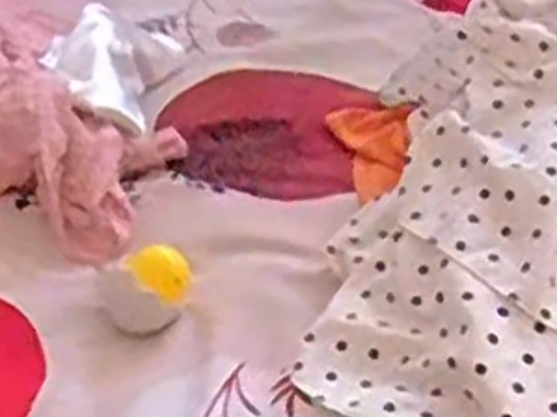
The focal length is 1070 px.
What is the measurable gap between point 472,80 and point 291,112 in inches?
8.42

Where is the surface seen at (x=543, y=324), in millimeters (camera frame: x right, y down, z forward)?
(173, 76, 690)

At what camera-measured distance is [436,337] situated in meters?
0.71

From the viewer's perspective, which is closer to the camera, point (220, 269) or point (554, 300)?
point (554, 300)

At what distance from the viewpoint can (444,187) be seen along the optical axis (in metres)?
0.79

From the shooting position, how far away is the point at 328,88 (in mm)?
1063

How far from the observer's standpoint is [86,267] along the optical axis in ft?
2.78

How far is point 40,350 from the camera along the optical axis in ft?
2.57

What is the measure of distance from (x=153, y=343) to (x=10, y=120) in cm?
24.6

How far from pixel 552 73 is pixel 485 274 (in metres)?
0.19

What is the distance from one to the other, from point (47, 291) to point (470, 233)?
325 mm

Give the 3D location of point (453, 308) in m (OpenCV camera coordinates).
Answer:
(0.118, 0.067, 0.712)

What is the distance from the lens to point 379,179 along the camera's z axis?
0.93 meters

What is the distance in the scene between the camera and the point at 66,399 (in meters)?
0.74

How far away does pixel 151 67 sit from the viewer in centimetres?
104.0

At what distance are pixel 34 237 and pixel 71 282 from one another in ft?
0.19

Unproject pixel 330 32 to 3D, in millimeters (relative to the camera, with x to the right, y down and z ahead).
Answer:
(58, -195, 1201)

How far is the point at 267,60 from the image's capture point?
1135 millimetres

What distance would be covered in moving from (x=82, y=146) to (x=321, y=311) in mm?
246
